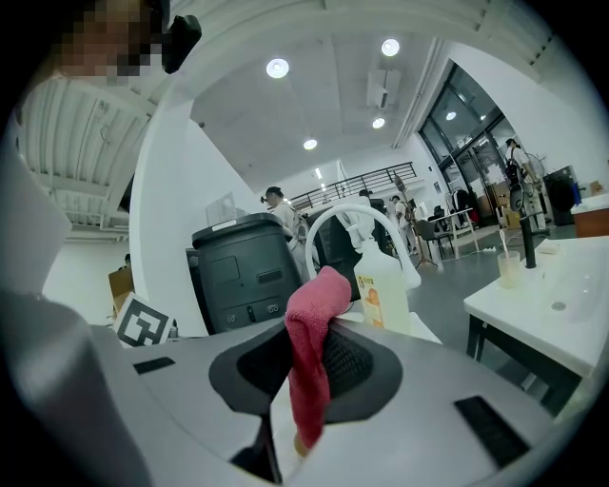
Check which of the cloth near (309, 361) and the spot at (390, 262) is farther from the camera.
the spot at (390, 262)

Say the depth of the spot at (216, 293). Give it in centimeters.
67.8 centimeters

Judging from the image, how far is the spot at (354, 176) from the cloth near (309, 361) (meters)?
6.774 meters

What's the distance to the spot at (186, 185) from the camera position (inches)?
63.1 inches

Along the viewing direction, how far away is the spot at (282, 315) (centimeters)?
68.8 centimeters

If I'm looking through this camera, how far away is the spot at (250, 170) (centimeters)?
548.8 centimeters

